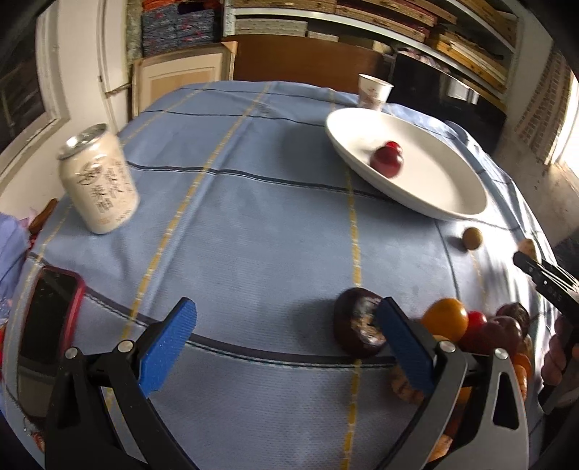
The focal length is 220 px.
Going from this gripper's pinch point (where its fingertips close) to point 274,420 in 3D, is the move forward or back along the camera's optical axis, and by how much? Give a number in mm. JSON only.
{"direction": "back", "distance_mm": 32}

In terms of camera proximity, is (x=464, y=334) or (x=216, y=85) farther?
(x=216, y=85)

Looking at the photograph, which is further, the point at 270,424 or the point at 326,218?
the point at 326,218

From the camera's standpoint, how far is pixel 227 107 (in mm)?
352

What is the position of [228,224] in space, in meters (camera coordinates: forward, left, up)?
(0.184, 0.049, 0.012)

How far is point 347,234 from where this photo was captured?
0.19 meters

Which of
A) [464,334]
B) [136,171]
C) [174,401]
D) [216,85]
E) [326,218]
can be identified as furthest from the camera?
[216,85]

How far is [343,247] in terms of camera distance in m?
0.18

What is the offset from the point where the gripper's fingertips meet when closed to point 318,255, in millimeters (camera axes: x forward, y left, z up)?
(44, -26, 22)

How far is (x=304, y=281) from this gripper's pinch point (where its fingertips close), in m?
0.03

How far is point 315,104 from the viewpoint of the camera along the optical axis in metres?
0.40

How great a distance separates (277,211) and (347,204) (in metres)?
0.07

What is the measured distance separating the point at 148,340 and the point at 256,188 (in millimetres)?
173

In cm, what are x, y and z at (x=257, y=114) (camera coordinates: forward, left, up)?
(33.5, 4.9, 21.1)

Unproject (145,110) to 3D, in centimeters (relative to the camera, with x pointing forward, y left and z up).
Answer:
(32.5, 28.2, 25.7)

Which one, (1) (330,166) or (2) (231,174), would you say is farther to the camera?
(1) (330,166)

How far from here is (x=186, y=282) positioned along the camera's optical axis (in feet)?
0.49

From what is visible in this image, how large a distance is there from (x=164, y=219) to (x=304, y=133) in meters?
0.23

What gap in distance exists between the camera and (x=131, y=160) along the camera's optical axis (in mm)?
229

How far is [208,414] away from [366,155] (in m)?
0.32

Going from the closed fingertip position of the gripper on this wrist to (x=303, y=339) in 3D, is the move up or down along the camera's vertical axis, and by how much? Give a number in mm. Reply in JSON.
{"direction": "down", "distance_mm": 30}

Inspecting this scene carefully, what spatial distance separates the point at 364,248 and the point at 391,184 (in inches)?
2.60

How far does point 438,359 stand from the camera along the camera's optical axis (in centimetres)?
6.0

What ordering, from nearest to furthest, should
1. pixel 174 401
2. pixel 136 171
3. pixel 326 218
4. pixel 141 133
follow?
pixel 174 401
pixel 326 218
pixel 136 171
pixel 141 133

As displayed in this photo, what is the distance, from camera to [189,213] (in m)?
0.19

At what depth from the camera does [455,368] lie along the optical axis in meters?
0.05

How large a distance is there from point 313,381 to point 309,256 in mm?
93
